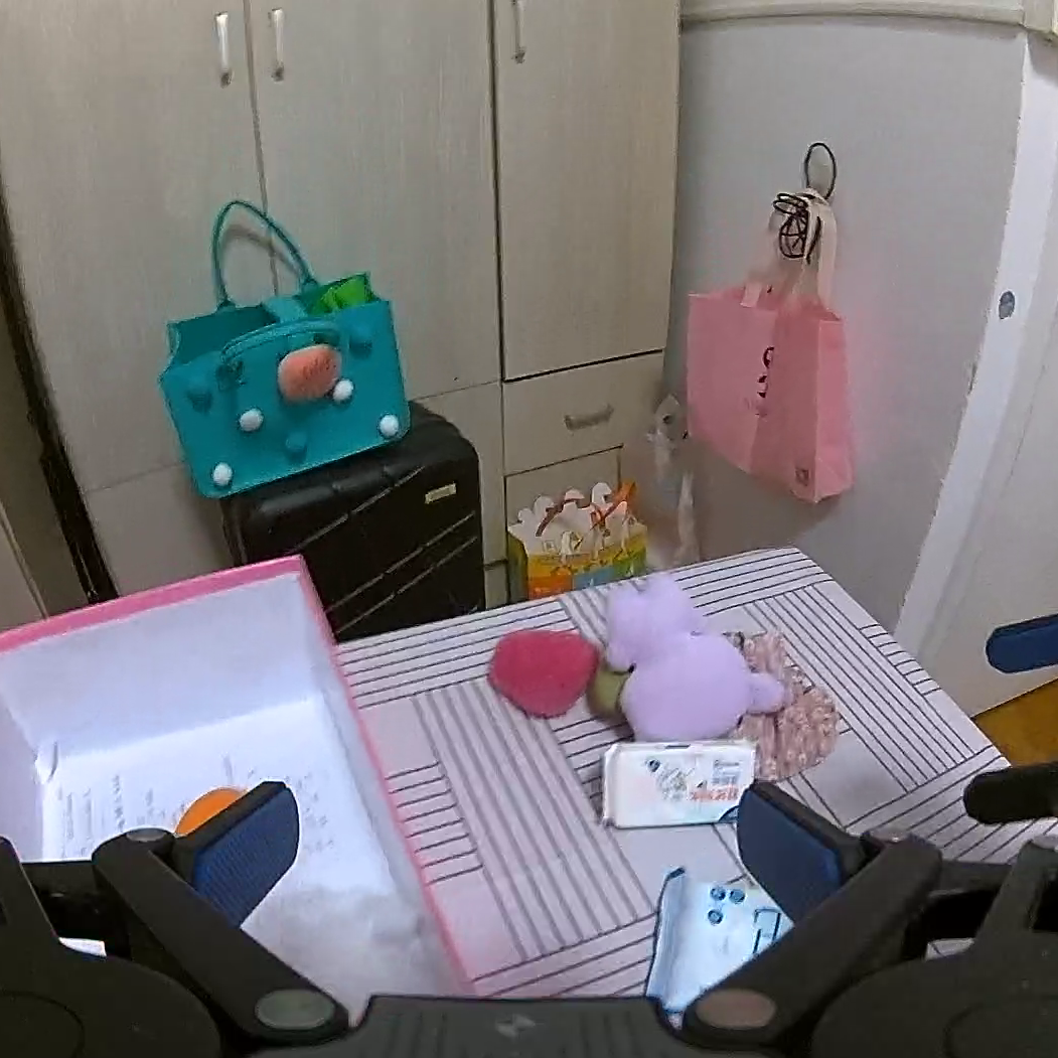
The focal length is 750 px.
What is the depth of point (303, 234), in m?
0.924
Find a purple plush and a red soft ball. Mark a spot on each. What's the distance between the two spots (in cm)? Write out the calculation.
Purple plush: at (673, 670), depth ≈ 41.2 cm
Red soft ball: at (543, 670), depth ≈ 45.1 cm
Difference in the image plane ≈ 7.2 cm
Depth difference = 45.1 - 41.2 = 3.9 cm
Total distance = √(difference in the image plane² + depth difference²) = √(7.2² + 3.9²) = 8.2 cm
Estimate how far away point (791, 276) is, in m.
0.951
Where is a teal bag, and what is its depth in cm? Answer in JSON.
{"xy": [286, 399], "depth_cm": 87.1}
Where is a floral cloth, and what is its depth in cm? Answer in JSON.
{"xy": [799, 701], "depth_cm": 43.0}
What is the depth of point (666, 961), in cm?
32.3
